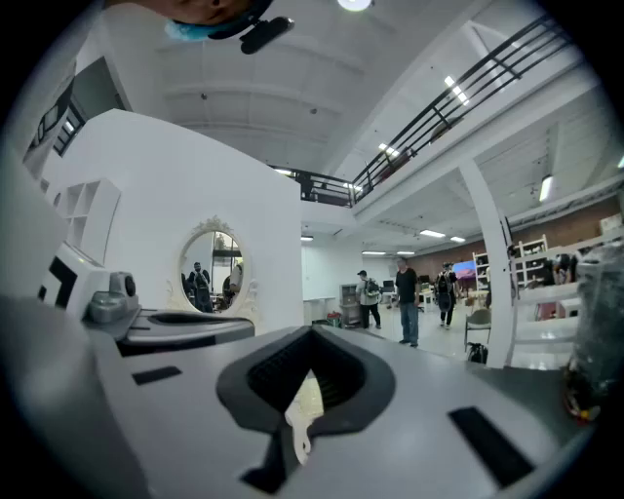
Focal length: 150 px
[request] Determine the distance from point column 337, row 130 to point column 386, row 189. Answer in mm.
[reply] About 2440 millimetres, straight-line.
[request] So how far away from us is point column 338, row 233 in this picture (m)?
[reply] 4.221 metres, roughly.
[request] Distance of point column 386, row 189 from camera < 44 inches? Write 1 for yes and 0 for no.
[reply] 0
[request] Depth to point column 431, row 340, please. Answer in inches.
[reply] 86.2 inches from the camera.
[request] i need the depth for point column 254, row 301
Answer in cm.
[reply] The camera is 92.8 centimetres from point column 254, row 301.
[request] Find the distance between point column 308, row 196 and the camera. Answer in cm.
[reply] It's 342.7 centimetres away.
